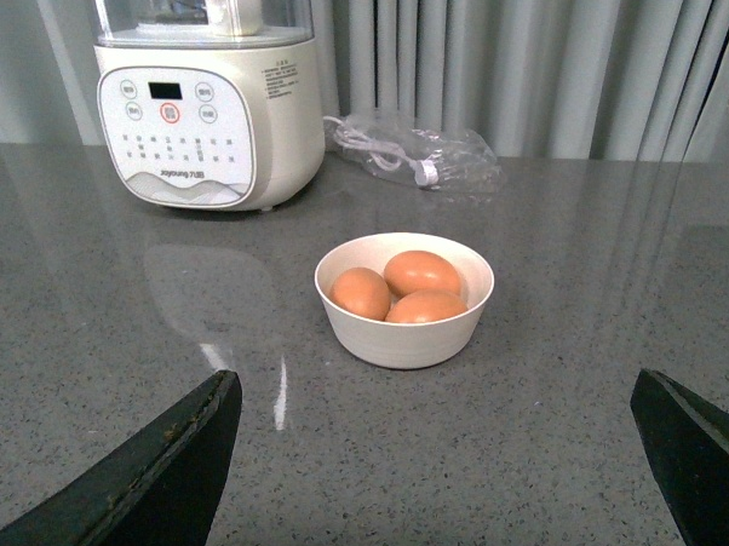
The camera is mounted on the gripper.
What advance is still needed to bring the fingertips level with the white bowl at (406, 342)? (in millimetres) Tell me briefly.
151 millimeters forward.
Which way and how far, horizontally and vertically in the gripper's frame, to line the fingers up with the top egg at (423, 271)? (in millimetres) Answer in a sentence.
You'd move 16 millimeters right and 98 millimeters down.
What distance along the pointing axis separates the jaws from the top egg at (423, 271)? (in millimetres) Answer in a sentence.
It's 221 millimeters.
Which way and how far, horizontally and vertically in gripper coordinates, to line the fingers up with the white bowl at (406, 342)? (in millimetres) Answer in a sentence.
Go 2 millimeters right and 106 millimeters down.
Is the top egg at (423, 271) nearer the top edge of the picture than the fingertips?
Yes.
